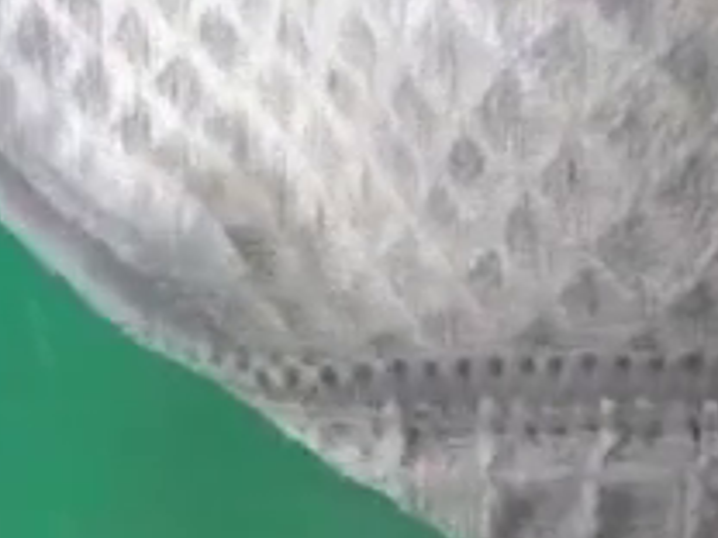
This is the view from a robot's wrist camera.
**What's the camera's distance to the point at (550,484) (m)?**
0.079 m.

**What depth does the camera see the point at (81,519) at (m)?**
0.132 m.

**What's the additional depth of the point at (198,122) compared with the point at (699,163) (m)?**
The point at (198,122) is farther by 0.023 m.

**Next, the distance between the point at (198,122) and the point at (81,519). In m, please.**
Somewhere around 0.052 m.

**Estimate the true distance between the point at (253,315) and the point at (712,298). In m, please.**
Around 0.039 m.

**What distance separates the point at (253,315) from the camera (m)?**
Its depth is about 0.098 m.

